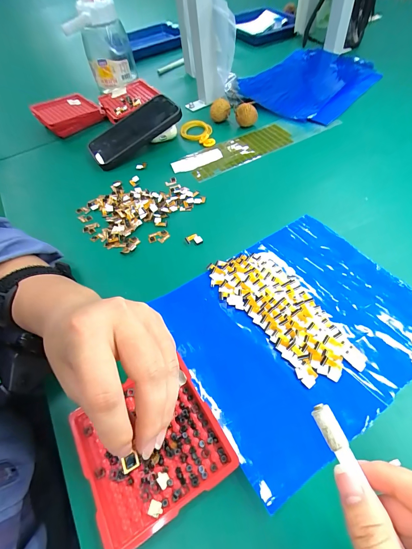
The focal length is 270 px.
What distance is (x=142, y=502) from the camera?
19.1 centimetres

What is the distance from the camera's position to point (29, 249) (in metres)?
0.27

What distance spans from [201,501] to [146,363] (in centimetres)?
12.8

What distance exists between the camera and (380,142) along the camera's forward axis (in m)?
0.43

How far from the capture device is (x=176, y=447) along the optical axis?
20.7 centimetres

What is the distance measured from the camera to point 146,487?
196 mm

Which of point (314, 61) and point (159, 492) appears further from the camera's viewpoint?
point (314, 61)

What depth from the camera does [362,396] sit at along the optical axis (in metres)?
0.22

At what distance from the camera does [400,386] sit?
223 mm

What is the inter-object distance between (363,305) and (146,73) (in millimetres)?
694

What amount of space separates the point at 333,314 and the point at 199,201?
0.739ft

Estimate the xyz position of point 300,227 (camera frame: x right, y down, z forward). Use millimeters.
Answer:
(114, -56, 327)

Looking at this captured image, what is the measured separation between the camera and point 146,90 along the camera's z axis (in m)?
0.53

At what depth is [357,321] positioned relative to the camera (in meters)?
0.26

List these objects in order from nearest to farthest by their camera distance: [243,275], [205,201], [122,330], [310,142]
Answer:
[122,330] → [243,275] → [205,201] → [310,142]

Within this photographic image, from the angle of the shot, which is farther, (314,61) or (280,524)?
(314,61)

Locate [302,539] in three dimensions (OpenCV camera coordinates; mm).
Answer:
(63, 174, 178)

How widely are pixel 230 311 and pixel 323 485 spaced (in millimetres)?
150

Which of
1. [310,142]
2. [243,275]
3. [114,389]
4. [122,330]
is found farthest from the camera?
[310,142]

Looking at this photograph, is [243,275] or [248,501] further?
[243,275]

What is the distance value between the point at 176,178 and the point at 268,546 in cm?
40.7

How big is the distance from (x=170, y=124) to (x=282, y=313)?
356 millimetres

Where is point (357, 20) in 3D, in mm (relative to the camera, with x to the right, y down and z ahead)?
(319, -535, 572)
